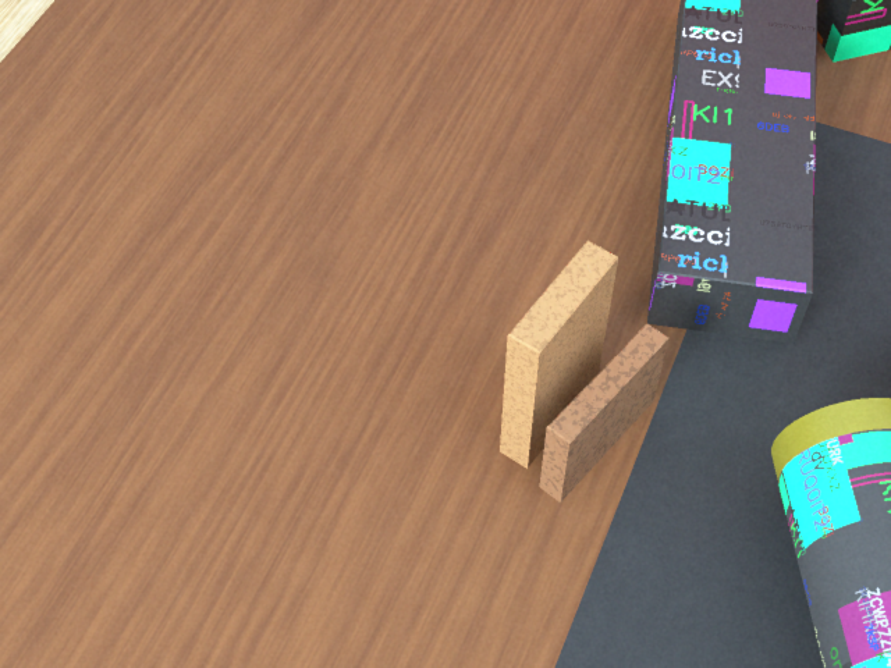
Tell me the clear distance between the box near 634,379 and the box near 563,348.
Roughly 1.0 cm.
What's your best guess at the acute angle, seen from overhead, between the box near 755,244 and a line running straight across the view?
Roughly 81 deg.
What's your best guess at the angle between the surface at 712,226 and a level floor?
Roughly 0 deg.
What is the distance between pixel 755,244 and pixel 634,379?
Roughly 10.3 cm.
